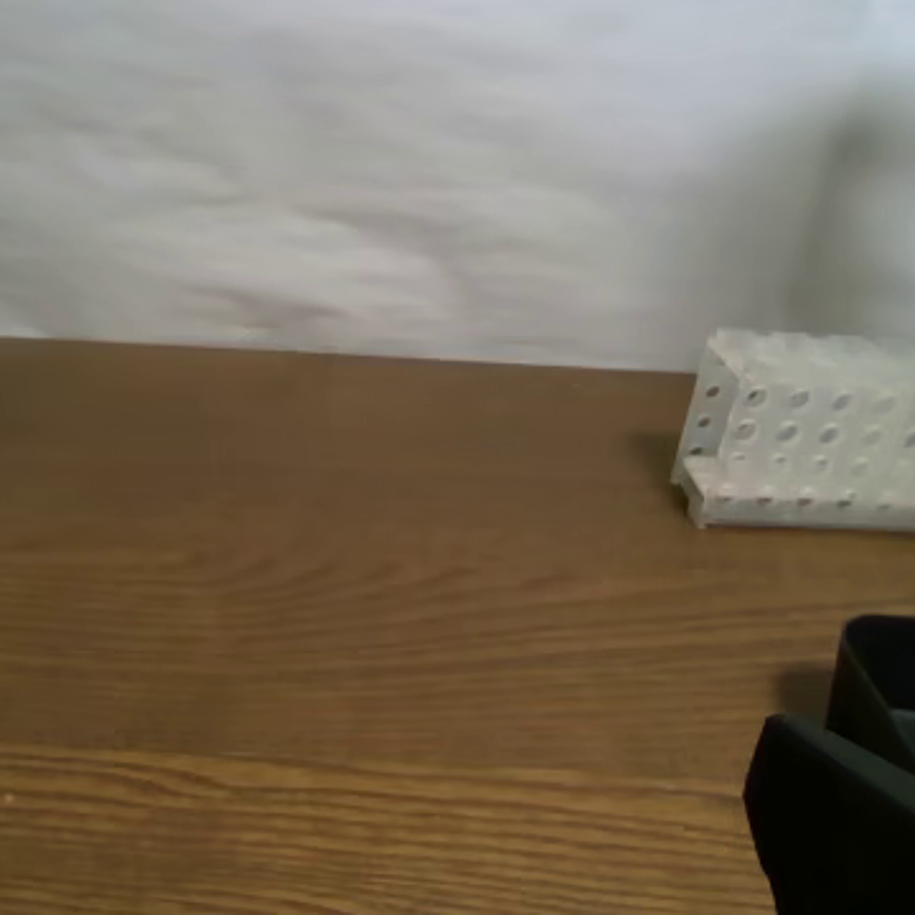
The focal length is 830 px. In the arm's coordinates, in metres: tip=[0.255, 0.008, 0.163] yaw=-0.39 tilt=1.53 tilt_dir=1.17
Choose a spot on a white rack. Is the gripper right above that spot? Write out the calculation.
White rack: pixel (852, 433)
Spot straight below the gripper: below the image
Error right in the image ≈ 0.258 m
Error up in the image ≈ 0.336 m
Image right, in the arm's axes = (cos(yaw), sin(yaw)) = (cos(-0.39), sin(-0.39)) = (0.925, -0.380)
Image up, in the arm's axes = (-sin(yaw), cos(yaw)) = (0.380, 0.925)
Move = error right × image right + error up × image up = 0.258 × (0.925, -0.380) + 0.336 × (0.380, 0.925) = (0.366, 0.213) m
Goal = tip + move = (0.255, 0.008) + (0.366, 0.213) = (0.621, 0.221) m
Distance to move = √(0.366² + 0.213²) = 0.423 m
Lined up (within 0.02 m)? 0.423 ≥ 0.02, so no
